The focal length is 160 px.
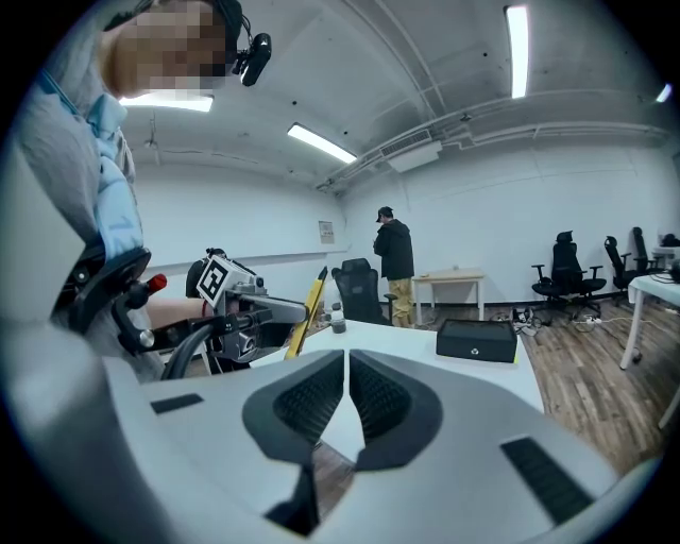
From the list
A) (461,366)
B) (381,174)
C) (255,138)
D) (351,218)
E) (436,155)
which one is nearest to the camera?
(461,366)

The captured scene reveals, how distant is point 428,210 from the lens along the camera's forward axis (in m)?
2.785

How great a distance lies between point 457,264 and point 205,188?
441.9cm

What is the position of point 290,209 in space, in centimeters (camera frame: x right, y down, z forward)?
(-107.6, -121.3, 306.4)

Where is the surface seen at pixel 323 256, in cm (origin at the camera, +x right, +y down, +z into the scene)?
(-46.8, -30.6, 367.4)

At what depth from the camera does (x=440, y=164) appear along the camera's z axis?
248.2cm

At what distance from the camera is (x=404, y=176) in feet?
9.801

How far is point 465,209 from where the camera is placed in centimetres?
235.3

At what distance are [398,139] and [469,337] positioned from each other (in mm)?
2827

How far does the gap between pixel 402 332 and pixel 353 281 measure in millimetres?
1139

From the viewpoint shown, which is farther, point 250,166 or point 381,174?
point 381,174

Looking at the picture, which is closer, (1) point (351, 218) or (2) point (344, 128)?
(2) point (344, 128)

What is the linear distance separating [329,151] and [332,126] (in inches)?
22.15

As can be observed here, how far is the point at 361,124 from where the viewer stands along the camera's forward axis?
2.122 metres

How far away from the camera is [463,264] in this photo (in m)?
2.488

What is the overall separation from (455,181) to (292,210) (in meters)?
3.174

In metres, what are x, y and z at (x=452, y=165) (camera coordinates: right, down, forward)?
(2.000, -1.940, 2.353)

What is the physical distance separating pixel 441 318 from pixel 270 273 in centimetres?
301.0

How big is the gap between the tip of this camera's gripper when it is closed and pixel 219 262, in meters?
0.213

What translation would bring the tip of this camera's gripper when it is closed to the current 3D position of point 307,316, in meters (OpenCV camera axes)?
(-0.044, 0.012, 0.112)

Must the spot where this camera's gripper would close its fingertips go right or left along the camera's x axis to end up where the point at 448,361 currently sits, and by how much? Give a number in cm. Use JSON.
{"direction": "right", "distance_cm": 33.9}

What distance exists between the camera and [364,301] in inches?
69.28

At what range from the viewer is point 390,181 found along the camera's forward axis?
3194 mm

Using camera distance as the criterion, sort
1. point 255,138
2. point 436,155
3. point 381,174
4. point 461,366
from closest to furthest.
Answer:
point 461,366
point 255,138
point 436,155
point 381,174

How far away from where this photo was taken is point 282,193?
9.609ft

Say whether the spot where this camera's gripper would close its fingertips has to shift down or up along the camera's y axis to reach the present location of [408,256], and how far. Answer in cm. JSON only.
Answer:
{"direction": "up", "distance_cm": 21.6}
